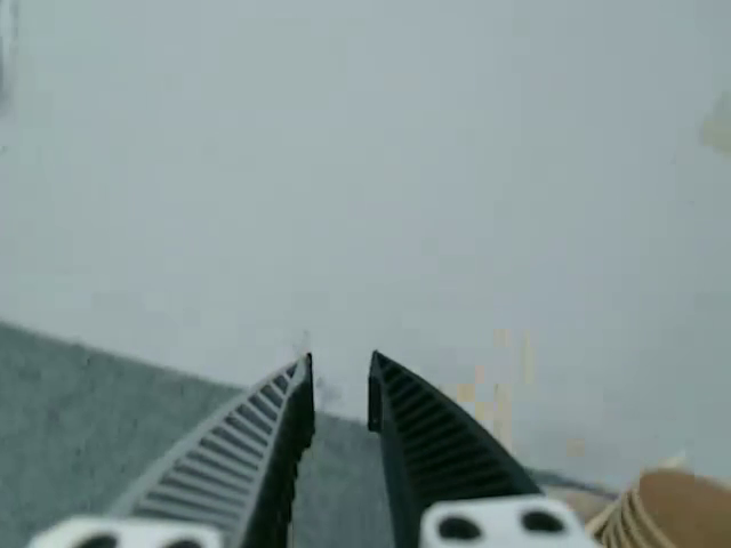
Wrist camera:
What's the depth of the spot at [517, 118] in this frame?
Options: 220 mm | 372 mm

372 mm

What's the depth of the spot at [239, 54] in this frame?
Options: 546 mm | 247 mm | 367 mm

367 mm

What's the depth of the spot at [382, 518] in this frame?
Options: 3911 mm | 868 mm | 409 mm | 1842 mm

409 mm

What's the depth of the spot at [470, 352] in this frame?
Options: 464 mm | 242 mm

464 mm

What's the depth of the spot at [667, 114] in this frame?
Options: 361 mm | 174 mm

361 mm

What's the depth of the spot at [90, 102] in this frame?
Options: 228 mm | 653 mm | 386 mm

386 mm

